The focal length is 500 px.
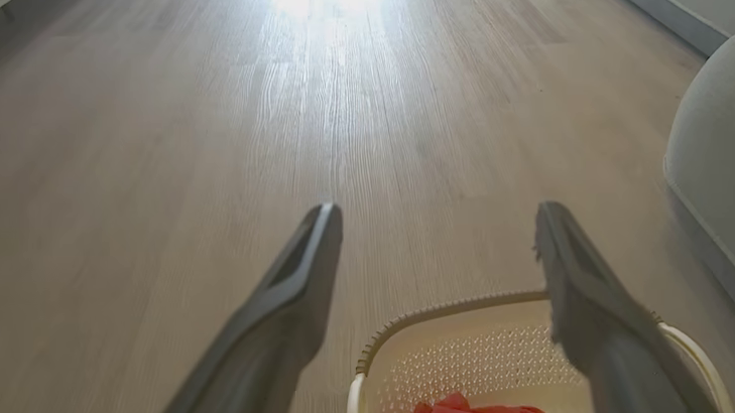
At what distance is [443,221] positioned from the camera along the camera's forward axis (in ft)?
2.581

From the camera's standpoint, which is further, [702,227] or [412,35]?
[412,35]

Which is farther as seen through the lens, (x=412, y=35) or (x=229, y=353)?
(x=412, y=35)

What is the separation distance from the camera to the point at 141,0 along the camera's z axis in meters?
1.714

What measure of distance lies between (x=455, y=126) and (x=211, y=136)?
1.587 feet

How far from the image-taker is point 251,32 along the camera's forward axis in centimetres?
143.3

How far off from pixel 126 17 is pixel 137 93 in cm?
54.9

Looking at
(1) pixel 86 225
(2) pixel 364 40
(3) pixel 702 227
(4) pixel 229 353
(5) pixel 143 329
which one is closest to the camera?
(4) pixel 229 353

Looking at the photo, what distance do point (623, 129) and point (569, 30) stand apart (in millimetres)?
515

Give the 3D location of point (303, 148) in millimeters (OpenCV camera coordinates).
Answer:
(-119, -111, 974)

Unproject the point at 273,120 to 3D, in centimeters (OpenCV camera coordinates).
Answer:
(-19.1, -17.9, 106.0)

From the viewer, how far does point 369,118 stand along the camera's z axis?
103.5cm

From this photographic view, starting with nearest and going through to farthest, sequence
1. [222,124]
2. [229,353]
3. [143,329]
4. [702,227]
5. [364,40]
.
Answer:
[229,353], [702,227], [143,329], [222,124], [364,40]

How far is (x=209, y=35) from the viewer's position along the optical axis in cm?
144.1

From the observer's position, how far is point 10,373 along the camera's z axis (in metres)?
0.685

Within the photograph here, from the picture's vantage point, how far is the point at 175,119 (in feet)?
3.612

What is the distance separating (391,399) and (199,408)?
473mm

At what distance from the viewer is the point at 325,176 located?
2.962 ft

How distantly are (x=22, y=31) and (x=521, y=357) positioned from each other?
1709mm

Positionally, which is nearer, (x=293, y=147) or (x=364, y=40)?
(x=293, y=147)

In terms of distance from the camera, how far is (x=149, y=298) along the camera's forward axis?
29.29 inches

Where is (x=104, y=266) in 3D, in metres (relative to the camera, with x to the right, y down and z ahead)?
(-0.378, 0.085, 0.800)

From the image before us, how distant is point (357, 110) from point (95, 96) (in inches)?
23.90
